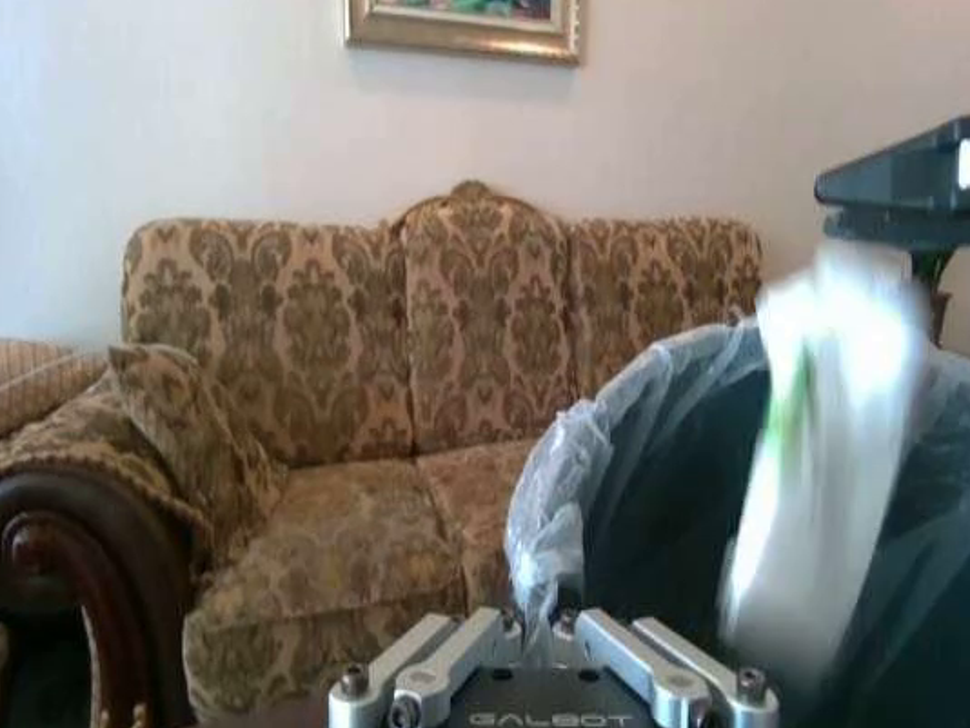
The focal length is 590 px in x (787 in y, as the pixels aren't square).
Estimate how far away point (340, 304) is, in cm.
168.4
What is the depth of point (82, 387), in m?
1.448
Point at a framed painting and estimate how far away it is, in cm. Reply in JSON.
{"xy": [516, 9], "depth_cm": 200.1}
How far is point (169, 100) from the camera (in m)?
1.743
